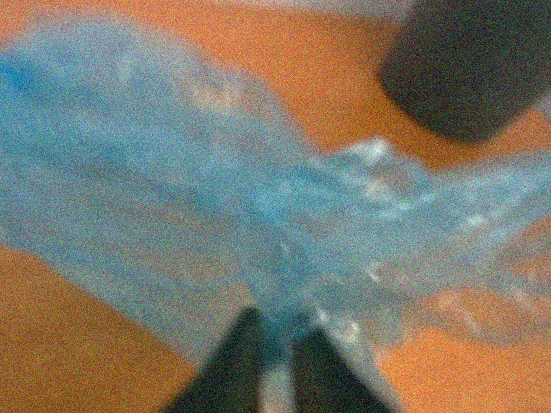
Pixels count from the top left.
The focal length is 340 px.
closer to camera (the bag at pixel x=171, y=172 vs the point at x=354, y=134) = bag at pixel x=171, y=172
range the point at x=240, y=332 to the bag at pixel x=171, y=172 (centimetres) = 22.7
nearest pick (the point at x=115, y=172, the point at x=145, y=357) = point at x=145, y=357
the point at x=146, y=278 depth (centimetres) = 22.7
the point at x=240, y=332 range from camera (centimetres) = 7.5
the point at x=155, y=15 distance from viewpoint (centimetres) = 42.1
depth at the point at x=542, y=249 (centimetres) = 35.6
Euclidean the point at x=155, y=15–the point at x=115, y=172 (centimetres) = 26.5
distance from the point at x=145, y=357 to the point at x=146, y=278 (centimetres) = 5.0
